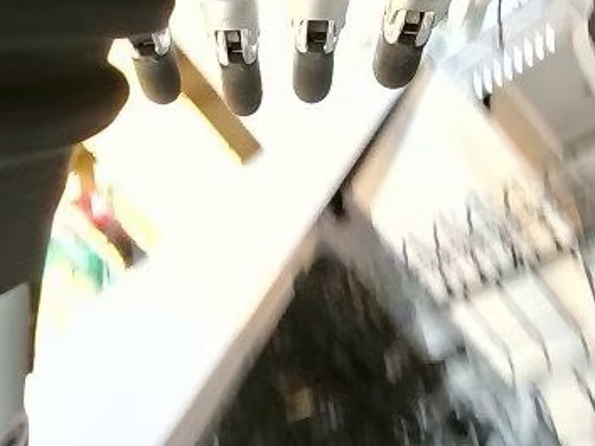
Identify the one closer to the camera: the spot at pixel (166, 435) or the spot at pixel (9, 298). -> The spot at pixel (9, 298) is closest.
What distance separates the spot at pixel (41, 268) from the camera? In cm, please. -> That's 6.8 cm.
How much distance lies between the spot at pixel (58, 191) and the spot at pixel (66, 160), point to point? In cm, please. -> Roughly 0.4 cm in a straight line.
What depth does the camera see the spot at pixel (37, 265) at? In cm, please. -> About 6.7 cm from the camera.
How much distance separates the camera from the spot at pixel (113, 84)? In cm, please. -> Close to 6.3 cm.
